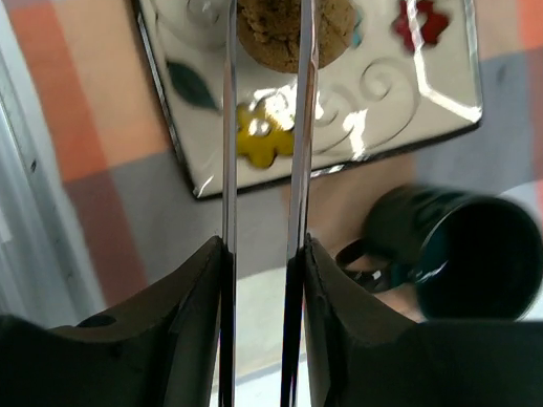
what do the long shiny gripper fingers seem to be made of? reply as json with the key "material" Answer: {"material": "metal"}
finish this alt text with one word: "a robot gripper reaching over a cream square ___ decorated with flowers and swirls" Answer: plate
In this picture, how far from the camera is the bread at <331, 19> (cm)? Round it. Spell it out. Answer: twenty centimetres
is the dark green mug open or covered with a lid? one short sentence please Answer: the mug is open, with no lid on it.
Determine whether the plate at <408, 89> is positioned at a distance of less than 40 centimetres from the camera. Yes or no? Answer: yes
